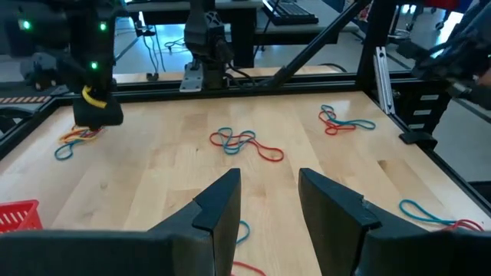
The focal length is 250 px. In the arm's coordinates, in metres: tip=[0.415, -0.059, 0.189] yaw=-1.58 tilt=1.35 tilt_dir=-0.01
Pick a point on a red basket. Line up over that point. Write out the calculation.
Red basket: pixel (19, 217)
Where the gripper would land: below the picture
Gap right in the picture ≈ -0.274 m
Gap up in the picture ≈ 0.105 m
Picture right, in the arm's axes = (cos(yaw), sin(yaw)) = (cos(-1.58), sin(-1.58)) = (-0.009, -1.000)
Picture up, in the arm's axes = (-sin(yaw), cos(yaw)) = (1.000, -0.009)
Move = gap right × picture right + gap up × picture up = -0.274 × (-0.009, -1.000) + 0.105 × (1.000, -0.009) = (0.107, 0.273) m
Target = tip + move = (0.415, -0.059) + (0.107, 0.273) = (0.522, 0.214) m
Distance to move = √(0.107² + 0.273²) = 0.293 m
Lined up to begin with (within 0.02 m)? 0.293 ≥ 0.02, so no
